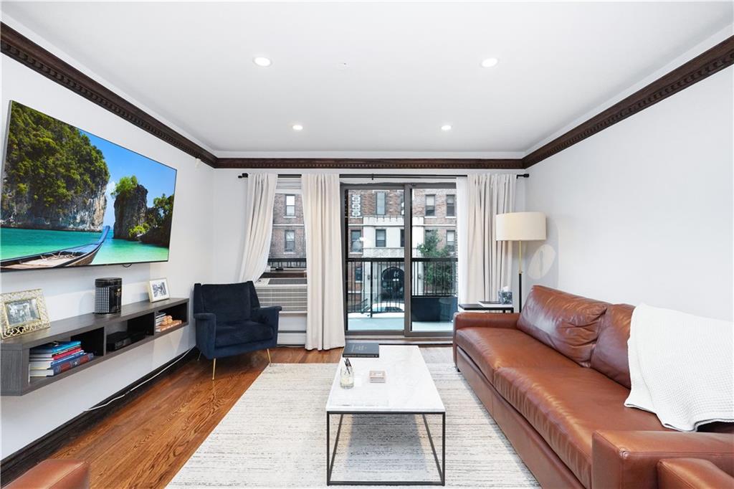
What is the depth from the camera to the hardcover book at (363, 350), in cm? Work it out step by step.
Opposite edges: (343, 349), (379, 349)
Physical span across the view ≈ 29.6 cm
Apparent span = 379 − 343 = 36 px
Focal length ≈ 330 px
Distance = focal length × physical span / apparent span = 330 × 29.6 / 36 = 271.3 cm
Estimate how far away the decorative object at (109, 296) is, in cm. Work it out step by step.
Opposite edges: (107, 277), (107, 314)
Physical span across the view ≈ 25.8 cm
Apparent span = 314 − 277 = 37 px
Distance = focal length × physical span / apparent span = 330 × 25.8 / 37 = 230.1 cm
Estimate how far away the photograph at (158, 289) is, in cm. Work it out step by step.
Opposite edges: (155, 279), (160, 301)
Physical span across the view ≈ 19.1 cm
Apparent span = √((160 − 155)² + (301 − 279)²) = 23 px
Distance = focal length × physical span / apparent span = 330 × 19.1 / 23 = 274.0 cm
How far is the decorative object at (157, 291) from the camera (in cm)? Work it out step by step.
Opposite edges: (156, 279), (160, 301)
Physical span across the view ≈ 19.0 cm
Apparent span = √((160 − 156)² + (301 − 279)²) = 22 px
Distance = focal length × physical span / apparent span = 330 × 19.0 / 22 = 285.0 cm
